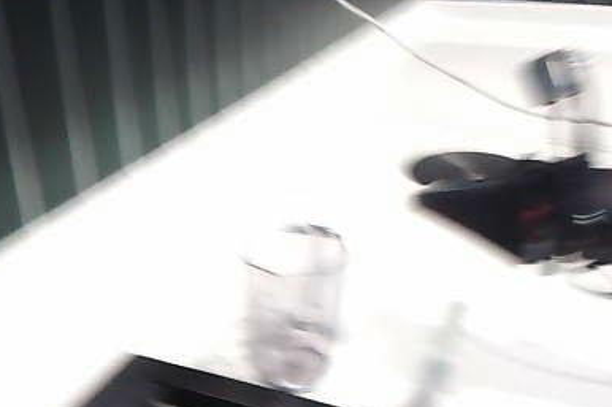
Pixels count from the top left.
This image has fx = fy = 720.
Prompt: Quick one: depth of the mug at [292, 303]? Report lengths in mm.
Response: ~488 mm

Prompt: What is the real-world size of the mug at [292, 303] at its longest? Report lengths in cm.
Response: ~12.4 cm

